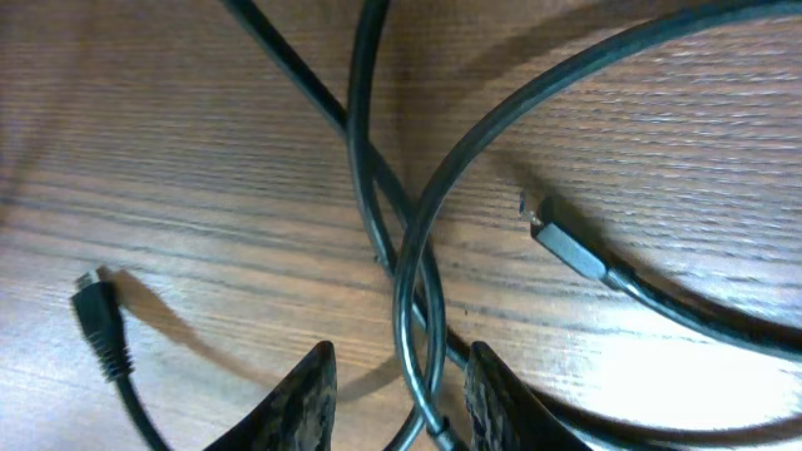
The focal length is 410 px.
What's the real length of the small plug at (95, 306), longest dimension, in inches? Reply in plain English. Taking its longest dimension, the small plug at (95, 306) measures about 1.8 in.
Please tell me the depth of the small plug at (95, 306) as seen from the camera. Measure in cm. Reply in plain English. The z-distance from the camera to the small plug at (95, 306) is 16.7 cm.
